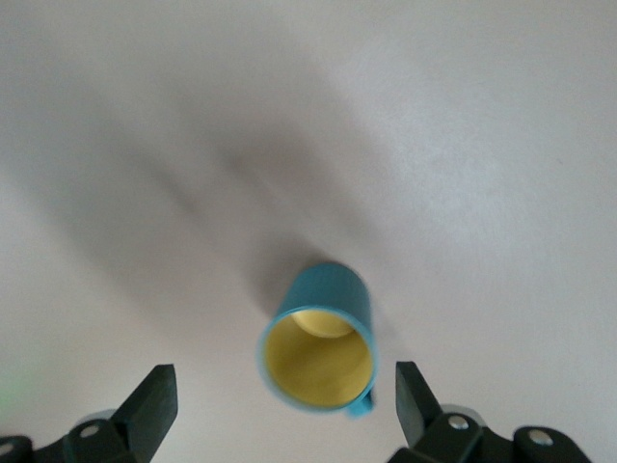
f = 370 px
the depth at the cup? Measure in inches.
12.5
